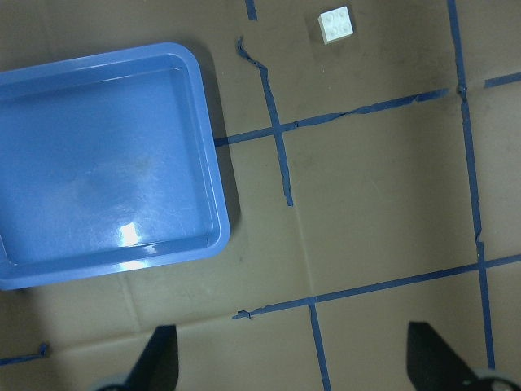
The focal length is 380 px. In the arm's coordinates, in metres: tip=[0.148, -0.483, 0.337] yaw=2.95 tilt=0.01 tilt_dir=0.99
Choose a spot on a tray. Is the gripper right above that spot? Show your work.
Tray: at (111, 189)
Where the gripper would land: (272, 208)
Gap right in the image ≈ -0.210 m
Gap up in the image ≈ 0.031 m
Image right, in the arm's axes = (cos(yaw), sin(yaw)) = (cos(2.95), sin(2.95)) = (-0.982, 0.190)
Image up, in the arm's axes = (-sin(yaw), cos(yaw)) = (-0.190, -0.982)
Move = gap right · image right + gap up · image up = -0.210 · (-0.982, 0.190) + 0.031 · (-0.190, -0.982) = (0.200, -0.070) m
Goal = tip + move = (0.148, -0.483) + (0.200, -0.070) = (0.348, -0.553) m
Length of the move = √(0.200² + (-0.070)²) = 0.212 m
Lined up (within 0.02 m)? 0.212 ≥ 0.02, so no
